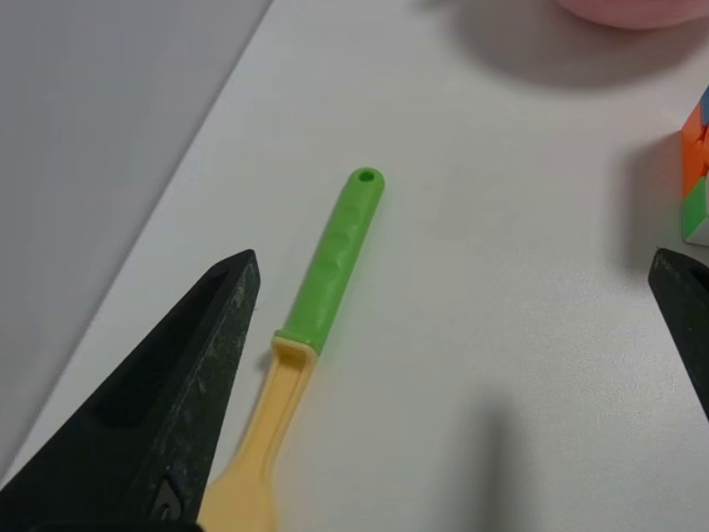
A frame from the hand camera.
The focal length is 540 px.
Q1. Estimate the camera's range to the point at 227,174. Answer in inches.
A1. ~8.7 inches

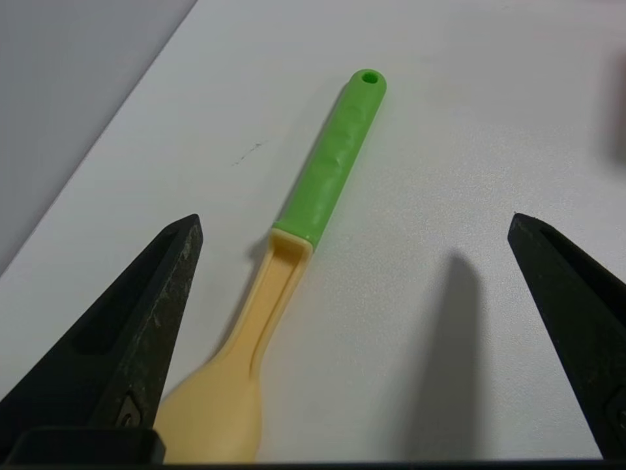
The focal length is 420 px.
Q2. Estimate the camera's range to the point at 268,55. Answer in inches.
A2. ~6.6 inches

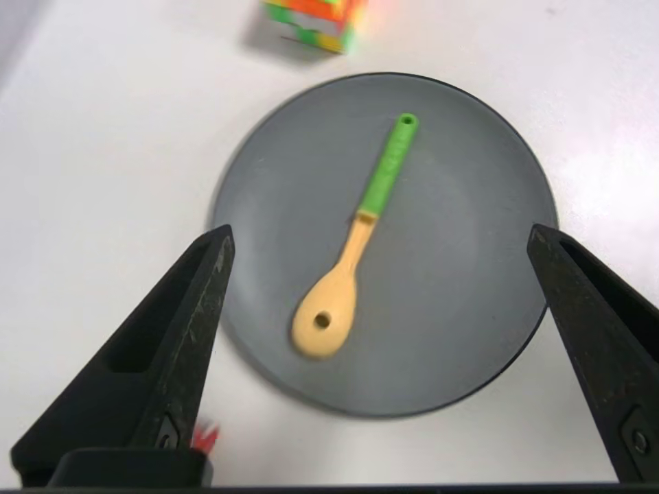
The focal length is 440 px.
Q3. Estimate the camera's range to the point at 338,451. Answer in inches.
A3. ~11.6 inches

